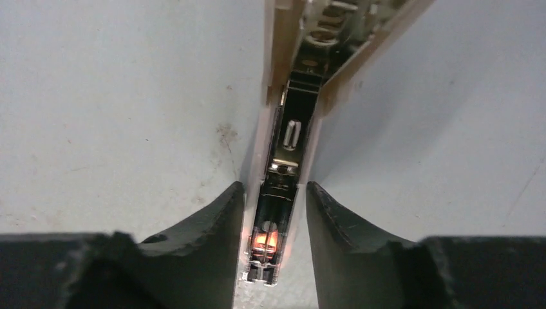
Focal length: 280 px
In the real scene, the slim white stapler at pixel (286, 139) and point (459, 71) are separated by 0.094m, point to point.
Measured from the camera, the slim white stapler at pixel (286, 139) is 0.120m away.
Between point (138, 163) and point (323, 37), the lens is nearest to point (323, 37).
